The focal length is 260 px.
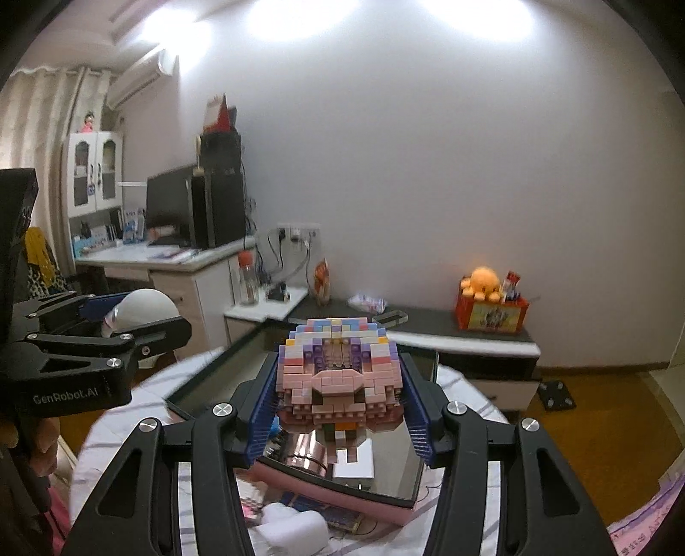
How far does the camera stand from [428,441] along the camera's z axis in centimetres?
6.6

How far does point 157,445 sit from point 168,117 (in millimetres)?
2093

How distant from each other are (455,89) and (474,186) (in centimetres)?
50.9

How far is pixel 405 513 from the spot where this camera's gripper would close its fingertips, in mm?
152

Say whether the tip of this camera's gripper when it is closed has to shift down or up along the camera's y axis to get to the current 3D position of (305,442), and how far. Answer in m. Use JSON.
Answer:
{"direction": "down", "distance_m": 0.105}

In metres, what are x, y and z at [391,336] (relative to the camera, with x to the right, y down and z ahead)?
(0.223, 0.181, 1.062)

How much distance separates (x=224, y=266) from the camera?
1146 mm

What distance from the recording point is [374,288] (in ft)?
4.426

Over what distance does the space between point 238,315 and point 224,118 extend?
3.181ft

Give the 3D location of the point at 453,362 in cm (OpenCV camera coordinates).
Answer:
(47.3, 28.6, 98.0)

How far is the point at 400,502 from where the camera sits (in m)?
0.149

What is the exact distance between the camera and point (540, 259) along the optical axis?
1.067 meters

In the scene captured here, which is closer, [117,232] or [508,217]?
[508,217]

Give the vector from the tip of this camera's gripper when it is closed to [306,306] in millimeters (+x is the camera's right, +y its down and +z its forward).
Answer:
(-155, 33, 1182)

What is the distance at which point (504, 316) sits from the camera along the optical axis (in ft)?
3.332

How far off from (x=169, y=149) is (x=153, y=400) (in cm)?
178.7

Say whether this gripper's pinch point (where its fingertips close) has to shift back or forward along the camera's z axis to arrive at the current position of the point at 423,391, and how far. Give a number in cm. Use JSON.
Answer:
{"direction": "back", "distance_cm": 4.5}

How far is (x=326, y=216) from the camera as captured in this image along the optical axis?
1276 millimetres

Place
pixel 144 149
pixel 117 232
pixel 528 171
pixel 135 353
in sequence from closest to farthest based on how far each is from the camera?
pixel 135 353
pixel 528 171
pixel 144 149
pixel 117 232

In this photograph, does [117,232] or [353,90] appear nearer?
[353,90]

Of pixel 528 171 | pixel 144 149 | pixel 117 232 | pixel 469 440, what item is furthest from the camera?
pixel 117 232

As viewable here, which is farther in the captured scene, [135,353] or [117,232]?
[117,232]

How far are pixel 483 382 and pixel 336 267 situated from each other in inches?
35.34

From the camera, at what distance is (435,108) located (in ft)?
3.139

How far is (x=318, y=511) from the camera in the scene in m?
0.173

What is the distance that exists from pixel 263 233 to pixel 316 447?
4.319ft

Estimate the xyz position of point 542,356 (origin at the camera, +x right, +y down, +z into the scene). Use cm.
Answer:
(125.8, 38.9, 123.2)
